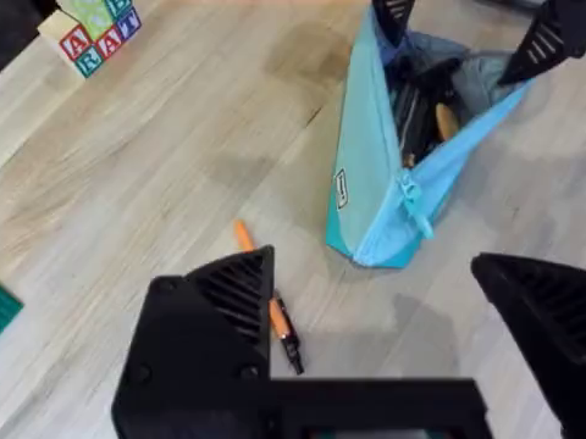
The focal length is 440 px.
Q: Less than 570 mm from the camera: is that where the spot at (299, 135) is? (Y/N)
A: Y.
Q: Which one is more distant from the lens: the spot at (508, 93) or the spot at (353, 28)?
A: The spot at (353, 28) is the more distant one.
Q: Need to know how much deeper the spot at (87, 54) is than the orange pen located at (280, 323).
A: About 75 mm.
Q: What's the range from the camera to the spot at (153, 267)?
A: About 406 mm.
